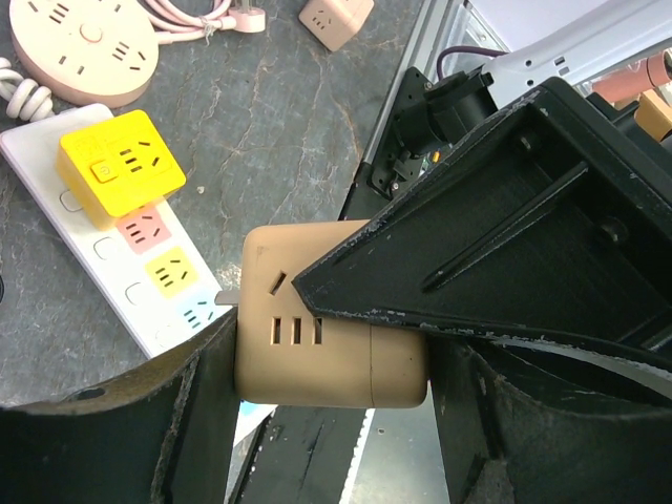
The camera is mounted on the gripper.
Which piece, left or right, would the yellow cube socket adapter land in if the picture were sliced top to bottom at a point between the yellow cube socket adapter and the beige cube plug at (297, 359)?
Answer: left
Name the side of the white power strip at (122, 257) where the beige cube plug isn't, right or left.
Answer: left
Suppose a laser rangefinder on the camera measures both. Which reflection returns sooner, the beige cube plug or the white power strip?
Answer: the beige cube plug
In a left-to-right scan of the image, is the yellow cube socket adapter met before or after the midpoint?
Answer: before
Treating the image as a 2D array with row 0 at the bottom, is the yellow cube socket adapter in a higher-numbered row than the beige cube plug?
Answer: yes
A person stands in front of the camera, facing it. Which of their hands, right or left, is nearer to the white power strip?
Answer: right
